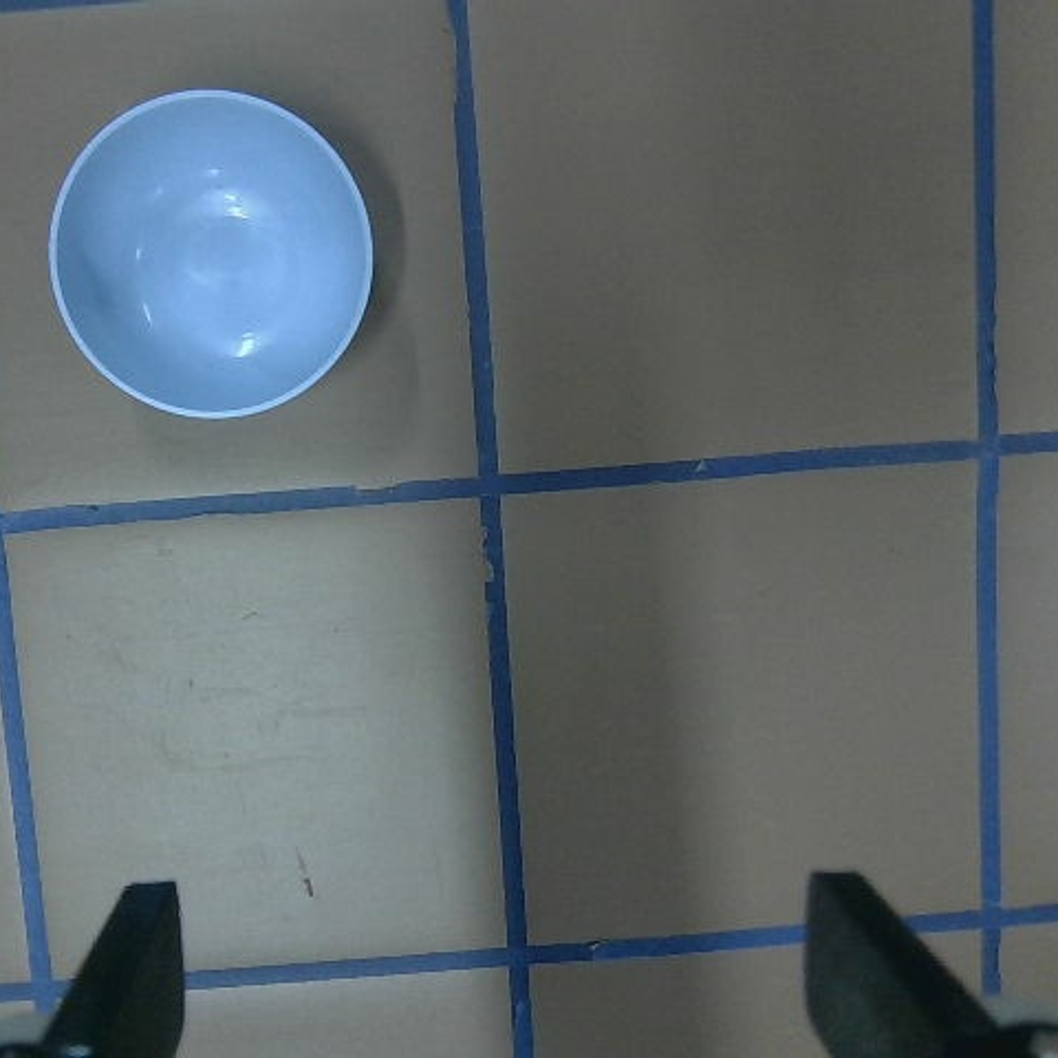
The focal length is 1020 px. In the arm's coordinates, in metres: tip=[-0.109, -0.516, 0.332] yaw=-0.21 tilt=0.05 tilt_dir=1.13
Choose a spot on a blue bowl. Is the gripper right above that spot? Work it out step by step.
Blue bowl: at (208, 236)
Where the gripper would land: (430, 607)
Gap right in the picture ~ -0.099 m
Gap up in the picture ~ 0.176 m
Picture right, in the arm's axes = (cos(yaw), sin(yaw)) = (cos(-0.21), sin(-0.21)) = (0.978, -0.208)
Picture up, in the arm's axes = (-sin(yaw), cos(yaw)) = (0.208, 0.978)
Move = gap right * picture right + gap up * picture up = -0.099 * (0.978, -0.208) + 0.176 * (0.208, 0.978) = (-0.060, 0.193) m
New position = tip + move = (-0.109, -0.516) + (-0.060, 0.193) = (-0.169, -0.323) m
Distance to move = sqrt((-0.060)**2 + 0.193**2) = 0.202 m
Lined up (within 0.02 m)? 0.202 >= 0.02, so no
